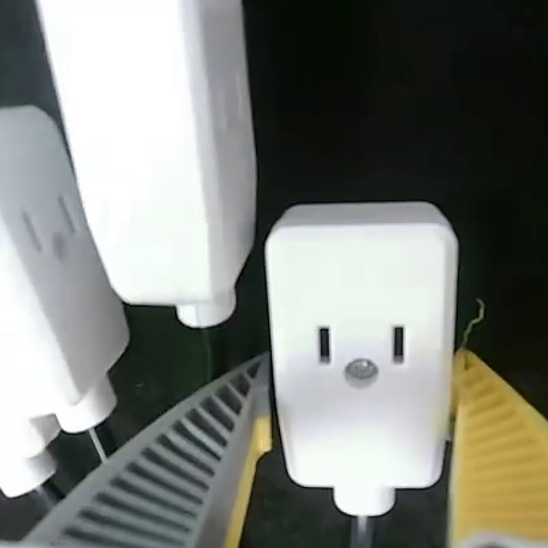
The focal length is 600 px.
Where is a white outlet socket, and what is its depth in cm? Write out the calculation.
Position in the image: (360, 313)
Edges: (274, 374), (451, 374)
Apparent size = 451 - 274 = 177 px
Actual size: about 3.2 cm
Distance from the camera = focal length * actual size / apparent size = 600 * 3.2 / 177 = 10.8 cm
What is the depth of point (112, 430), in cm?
16.0
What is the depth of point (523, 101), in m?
0.115
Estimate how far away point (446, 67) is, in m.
0.114
